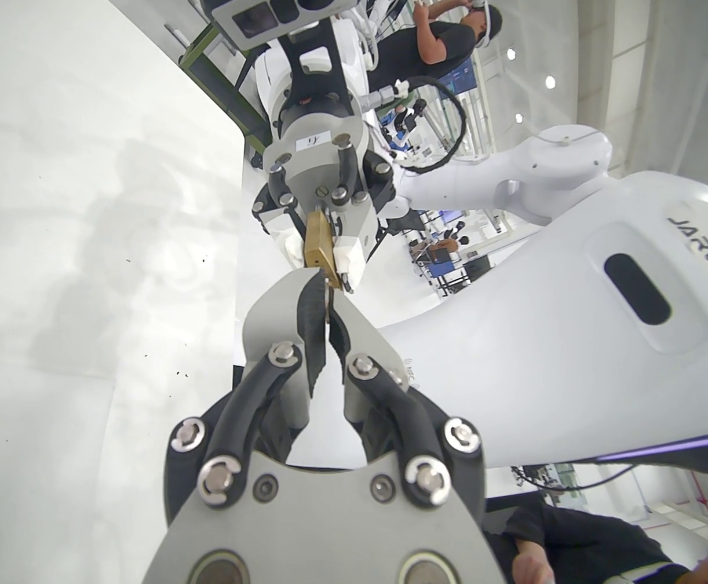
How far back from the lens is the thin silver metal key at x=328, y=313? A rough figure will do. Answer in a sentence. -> The thin silver metal key at x=328, y=313 sits about 0.12 m away.
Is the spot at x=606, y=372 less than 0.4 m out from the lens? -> yes
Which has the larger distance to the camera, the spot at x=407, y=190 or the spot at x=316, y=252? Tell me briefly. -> Farther: the spot at x=407, y=190
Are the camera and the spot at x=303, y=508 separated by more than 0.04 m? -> yes
